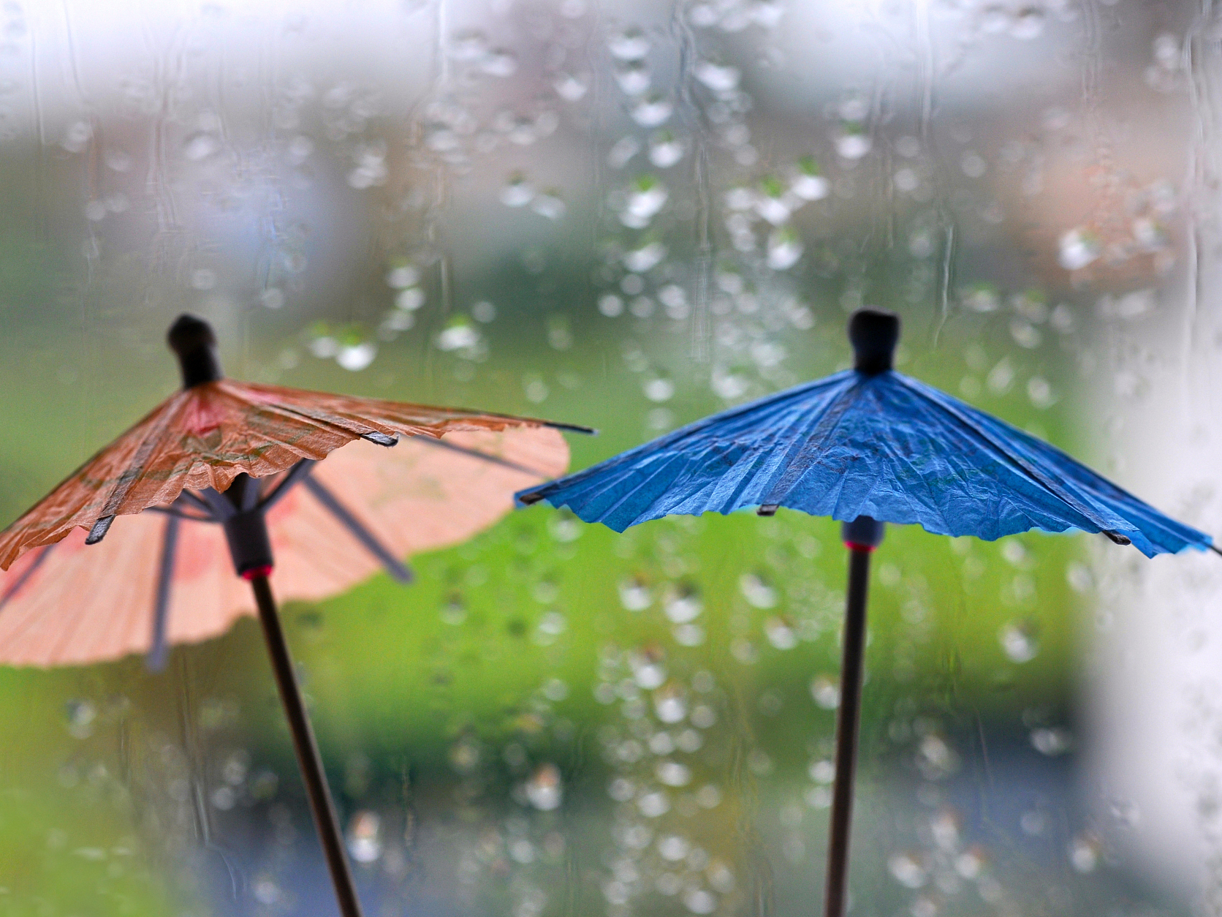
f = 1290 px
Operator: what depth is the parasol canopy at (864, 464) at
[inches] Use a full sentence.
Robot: Measured from the camera, the parasol canopy at (864, 464) is 5.7 in away.
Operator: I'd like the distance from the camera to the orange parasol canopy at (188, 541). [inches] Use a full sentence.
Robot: From where the picture was taken, the orange parasol canopy at (188, 541) is about 8.3 in away.
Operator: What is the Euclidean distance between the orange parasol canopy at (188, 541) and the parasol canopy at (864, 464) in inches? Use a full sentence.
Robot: The parasol canopy at (864, 464) lies at a distance from the orange parasol canopy at (188, 541) of about 4.5 in.
